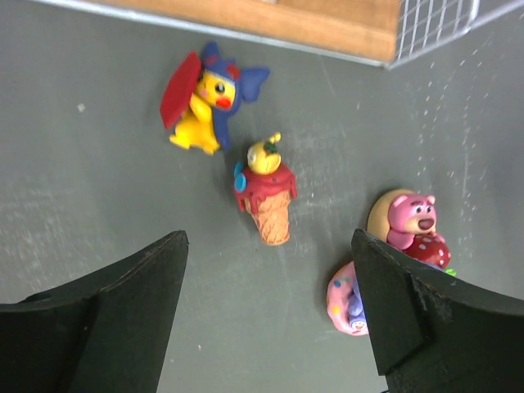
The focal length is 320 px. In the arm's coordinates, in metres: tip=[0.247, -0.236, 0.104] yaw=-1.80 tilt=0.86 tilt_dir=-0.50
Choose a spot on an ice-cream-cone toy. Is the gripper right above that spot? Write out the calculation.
Ice-cream-cone toy: pixel (264, 184)
Going straight down, the gripper lands at: (234, 216)
Error right in the picture ≈ 0.013 m
Error up in the picture ≈ 0.024 m
Picture right, in the arm's axes = (cos(yaw), sin(yaw)) = (cos(-1.80), sin(-1.80)) = (-0.227, -0.974)
Picture up, in the arm's axes = (-sin(yaw), cos(yaw)) = (0.974, -0.227)
Move = error right × picture right + error up × picture up = 0.013 × (-0.227, -0.974) + 0.024 × (0.974, -0.227) = (0.020, -0.018) m
Target = tip + move = (0.247, -0.236) + (0.020, -0.018) = (0.267, -0.254) m
Distance to move = √(0.020² + (-0.018)²) = 0.027 m
Lined up (within 0.02 m)? 0.027 ≥ 0.02, so no
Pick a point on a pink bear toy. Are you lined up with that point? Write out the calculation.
Pink bear toy: pixel (412, 214)
Going straight down, the gripper lands at: (234, 216)
Error right in the picture ≈ 0.125 m
Error up in the picture ≈ 0.000 m
Picture right, in the arm's axes = (cos(yaw), sin(yaw)) = (cos(-1.80), sin(-1.80)) = (-0.227, -0.974)
Picture up, in the arm's axes = (-sin(yaw), cos(yaw)) = (0.974, -0.227)
Move = error right × picture right + error up × picture up = 0.125 × (-0.227, -0.974) + 0.000 × (0.974, -0.227) = (-0.028, -0.122) m
Target = tip + move = (0.247, -0.236) + (-0.028, -0.122) = (0.219, -0.358) m
Distance to move = √((-0.028)² + (-0.122)²) = 0.125 m
Lined up (within 0.02 m)? 0.125 ≥ 0.02, so no
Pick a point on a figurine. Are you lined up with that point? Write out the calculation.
Figurine: pixel (206, 90)
Going straight down, the gripper lands at: (234, 216)
Error right in the picture ≈ -0.023 m
Error up in the picture ≈ 0.080 m
Picture right, in the arm's axes = (cos(yaw), sin(yaw)) = (cos(-1.80), sin(-1.80)) = (-0.227, -0.974)
Picture up, in the arm's axes = (-sin(yaw), cos(yaw)) = (0.974, -0.227)
Move = error right × picture right + error up × picture up = -0.023 × (-0.227, -0.974) + 0.080 × (0.974, -0.227) = (0.083, 0.004) m
Target = tip + move = (0.247, -0.236) + (0.083, 0.004) = (0.330, -0.232) m
Distance to move = √(0.083² + 0.004²) = 0.083 m
Lined up (within 0.02 m)? 0.083 ≥ 0.02, so no
